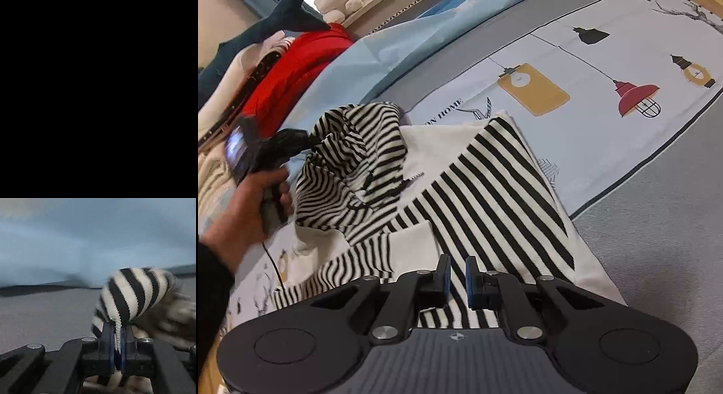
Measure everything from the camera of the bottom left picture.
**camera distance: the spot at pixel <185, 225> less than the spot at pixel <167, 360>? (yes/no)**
No.

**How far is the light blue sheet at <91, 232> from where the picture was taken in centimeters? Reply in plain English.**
It's roughly 33.7 cm from the lens.

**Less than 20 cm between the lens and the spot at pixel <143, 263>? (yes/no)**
No.

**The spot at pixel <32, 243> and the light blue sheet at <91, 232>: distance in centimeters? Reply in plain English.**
Close to 8.3 cm.

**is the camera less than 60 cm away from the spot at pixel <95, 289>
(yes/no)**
Yes.

